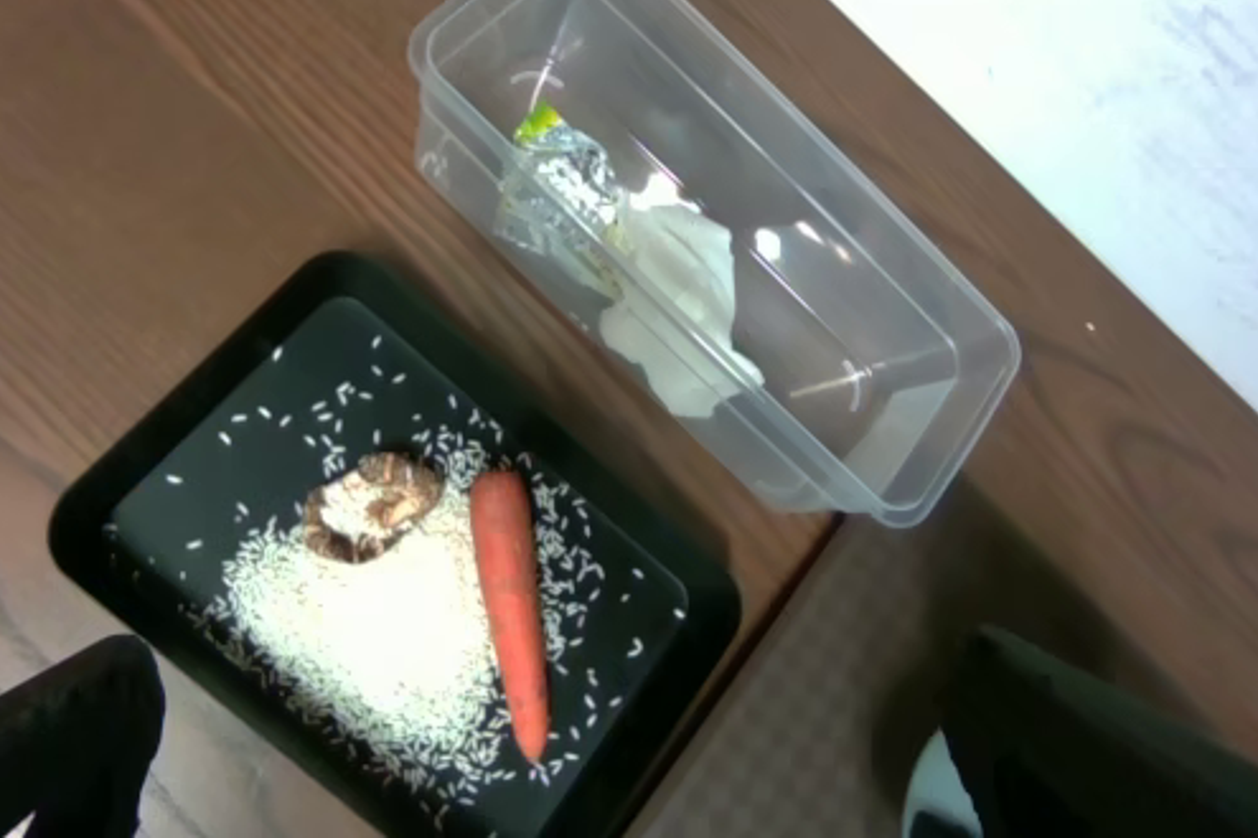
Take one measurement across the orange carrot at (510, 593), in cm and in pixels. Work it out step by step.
Physical size ≈ 13.3 cm
Edge pixels: (495, 474), (531, 759)
Size in the image = √((531 - 495)² + (759 - 474)²) = 287 px
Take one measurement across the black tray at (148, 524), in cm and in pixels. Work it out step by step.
Physical size ≈ 28.7 cm
Edge pixels: (183, 381), (636, 785)
Size in the image = √((636 - 183)² + (785 - 381)²) = 607 px
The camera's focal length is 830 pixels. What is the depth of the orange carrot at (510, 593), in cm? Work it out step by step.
Distance = focal length · physical size / size in the image = 830 · 13.3 / 287 = 38.5 cm
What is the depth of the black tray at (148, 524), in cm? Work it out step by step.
Distance = focal length · physical size / size in the image = 830 · 28.7 / 607 = 39.2 cm
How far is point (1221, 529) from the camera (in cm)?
55.3
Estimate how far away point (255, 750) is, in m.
0.36
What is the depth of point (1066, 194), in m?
0.56
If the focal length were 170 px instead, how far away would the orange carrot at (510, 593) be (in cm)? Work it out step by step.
Distance = focal length · physical size / size in the image = 170 · 13.3 / 287 = 7.9 cm
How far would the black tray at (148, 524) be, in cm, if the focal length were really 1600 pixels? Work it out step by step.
Distance = focal length · physical size / size in the image = 1600 · 28.7 / 607 = 75.7 cm
